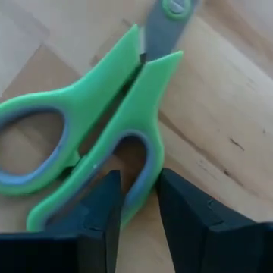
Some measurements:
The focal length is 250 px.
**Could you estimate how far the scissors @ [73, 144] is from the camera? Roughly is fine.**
About 4 inches.

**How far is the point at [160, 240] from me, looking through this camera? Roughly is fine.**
About 4 inches.

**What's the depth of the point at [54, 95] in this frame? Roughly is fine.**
About 3 inches.

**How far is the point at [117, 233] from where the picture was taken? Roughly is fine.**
About 3 inches.

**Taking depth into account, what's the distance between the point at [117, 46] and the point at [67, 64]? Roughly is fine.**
About 1 inch.

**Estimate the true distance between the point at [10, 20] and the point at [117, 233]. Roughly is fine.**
About 4 inches.

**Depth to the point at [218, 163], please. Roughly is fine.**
About 4 inches.

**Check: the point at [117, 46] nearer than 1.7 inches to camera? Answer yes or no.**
No.

